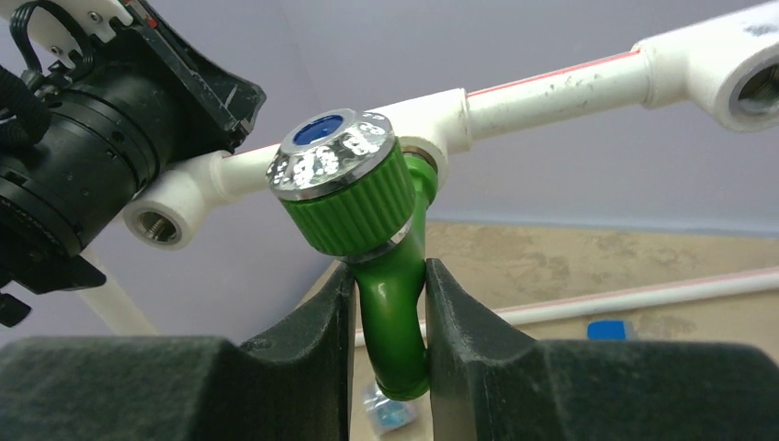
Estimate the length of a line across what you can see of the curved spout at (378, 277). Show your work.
Real size ~ 2.2 cm
Edges: (354, 276), (424, 279)
Size in pixels = sqrt((424 - 354)**2 + (279 - 276)**2) = 70 px
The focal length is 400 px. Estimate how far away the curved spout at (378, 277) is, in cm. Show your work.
Distance from the camera = focal length * real size / size in pixels = 400 * 2.2 / 70 = 12.6 cm
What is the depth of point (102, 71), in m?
0.21
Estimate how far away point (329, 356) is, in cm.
7.5
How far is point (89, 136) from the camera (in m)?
0.18
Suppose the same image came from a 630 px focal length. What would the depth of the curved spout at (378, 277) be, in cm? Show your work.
Distance from the camera = focal length * real size / size in pixels = 630 * 2.2 / 70 = 19.8 cm
